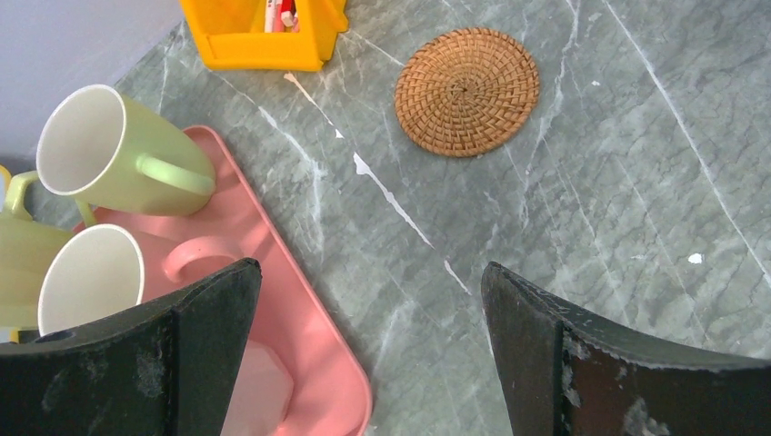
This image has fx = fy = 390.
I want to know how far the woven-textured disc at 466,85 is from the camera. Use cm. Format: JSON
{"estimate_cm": 29.5}
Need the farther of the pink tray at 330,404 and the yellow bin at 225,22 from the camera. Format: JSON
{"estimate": "yellow bin"}
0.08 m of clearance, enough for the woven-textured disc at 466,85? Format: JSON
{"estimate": false}
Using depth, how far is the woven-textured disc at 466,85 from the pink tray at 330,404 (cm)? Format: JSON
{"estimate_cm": 25.1}
